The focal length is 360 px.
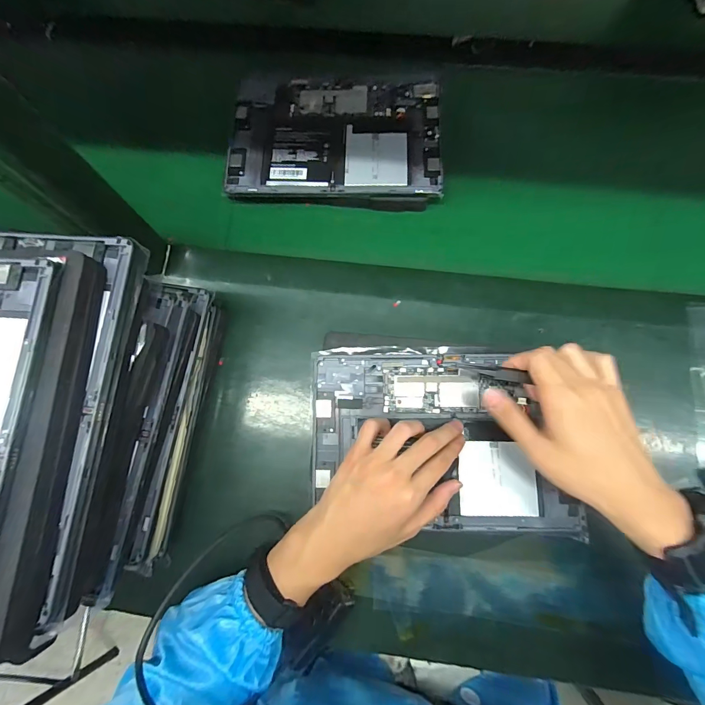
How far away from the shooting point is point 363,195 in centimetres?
42.9

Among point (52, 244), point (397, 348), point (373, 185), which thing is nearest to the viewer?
point (52, 244)

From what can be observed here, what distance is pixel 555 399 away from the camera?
28.2 centimetres

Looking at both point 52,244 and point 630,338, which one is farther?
point 630,338

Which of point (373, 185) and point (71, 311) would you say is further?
point (373, 185)

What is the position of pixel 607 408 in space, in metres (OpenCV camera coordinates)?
(0.197, 0.043, 0.281)

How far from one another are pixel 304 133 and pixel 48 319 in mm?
353

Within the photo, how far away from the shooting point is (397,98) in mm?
452

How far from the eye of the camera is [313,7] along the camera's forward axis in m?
0.542

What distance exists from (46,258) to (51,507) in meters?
0.161

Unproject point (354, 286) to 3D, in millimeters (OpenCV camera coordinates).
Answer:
(2, -76, 419)

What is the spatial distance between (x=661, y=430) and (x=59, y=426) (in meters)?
0.523

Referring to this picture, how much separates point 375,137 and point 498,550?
572 millimetres

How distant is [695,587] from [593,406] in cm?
13.1

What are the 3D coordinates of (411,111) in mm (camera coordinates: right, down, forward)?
(72, -298, 448)

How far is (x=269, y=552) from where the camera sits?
327mm

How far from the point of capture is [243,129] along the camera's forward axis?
17.86 inches

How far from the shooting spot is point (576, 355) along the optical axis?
1.023 ft

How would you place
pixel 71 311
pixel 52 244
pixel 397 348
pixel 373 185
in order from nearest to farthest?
1. pixel 71 311
2. pixel 52 244
3. pixel 397 348
4. pixel 373 185

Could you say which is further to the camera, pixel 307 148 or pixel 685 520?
pixel 307 148

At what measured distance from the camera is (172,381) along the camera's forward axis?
330 millimetres

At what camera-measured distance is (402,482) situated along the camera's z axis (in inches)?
11.64

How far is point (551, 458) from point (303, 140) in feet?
1.426
